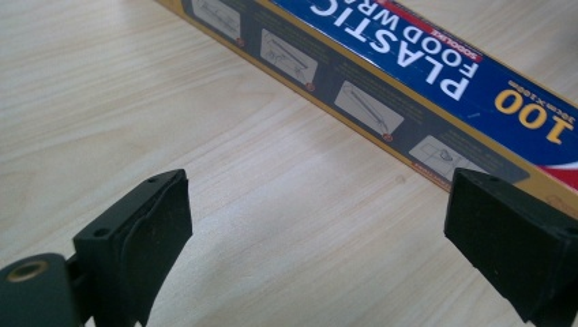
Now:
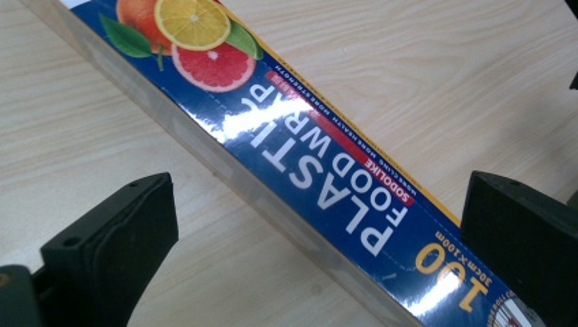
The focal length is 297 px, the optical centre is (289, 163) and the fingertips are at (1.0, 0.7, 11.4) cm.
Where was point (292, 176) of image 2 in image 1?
[372, 44]
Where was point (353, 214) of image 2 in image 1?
[430, 69]
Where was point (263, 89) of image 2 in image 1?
out of view
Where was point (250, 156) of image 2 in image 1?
[336, 31]
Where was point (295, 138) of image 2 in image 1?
[369, 18]
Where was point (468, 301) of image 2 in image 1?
[555, 135]
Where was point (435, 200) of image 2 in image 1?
[500, 61]
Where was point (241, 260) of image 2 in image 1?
[330, 156]
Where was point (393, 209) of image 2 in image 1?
[464, 64]
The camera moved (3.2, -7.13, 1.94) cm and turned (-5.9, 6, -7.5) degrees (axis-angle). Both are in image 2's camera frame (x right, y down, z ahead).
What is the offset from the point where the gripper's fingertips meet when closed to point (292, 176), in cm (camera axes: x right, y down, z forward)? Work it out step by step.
Match in image 1: (372, 44)
Lens distortion: small
Corrected for the turn = (372, 44) rotated by (5.9, -6, 7.5) degrees = (359, 21)
Parallax in y = 21 - 176 = -155 px
Pixels from centre = 21 - 163 = -142 px
Depth = (focal length · move down - pixels from centre · move ahead) / parallax = (297 · (-7.13) - (-142) · 1.94) / (-155) = (-2117.61 - (-275.48)) / (-155) = -1842.13 / (-155) = 11.9 cm
Right of the camera = (x - centre x) · depth / focal length = (292 - 289) · 11.9 / 297 = 0.1 cm
Down from the camera = (y - centre y) · depth / focal length = (176 - 163) · 11.9 / 297 = 0.5 cm
Offset = (right, down, depth) - fingertips = (0.1, 0.5, 11.9) - (1.0, 0.7, 11.4) = (-0.9, -0.2, 0.5) cm
Between the fingers? maybe
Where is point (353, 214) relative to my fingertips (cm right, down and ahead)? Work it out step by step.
Match in image 1: (430, 69)
Lens distortion: small
Corrected for the turn = (430, 69) rotated by (5.9, -6, 7.5) degrees = (410, 57)
Parallax in y = 57 - 214 = -157 px
Pixels from centre = 57 - 163 = -106 px
Depth = (focal length · move down - pixels from centre · move ahead) / parallax = (297 · (-7.13) - (-106) · 1.94) / (-157) = (-2117.61 - (-205.64)) / (-157) = -1911.97 / (-157) = 12.2 cm
Right of the camera = (x - centre x) · depth / focal length = (353 - 289) · 12.2 / 297 = 2.6 cm
Down from the camera = (y - centre y) · depth / focal length = (214 - 163) · 12.2 / 297 = 2.1 cm
Offset = (right, down, depth) - fingertips = (2.6, 2.1, 12.2) - (1.0, 0.7, 11.4) = (1.6, 1.4, 0.8) cm
Between the fingers? maybe
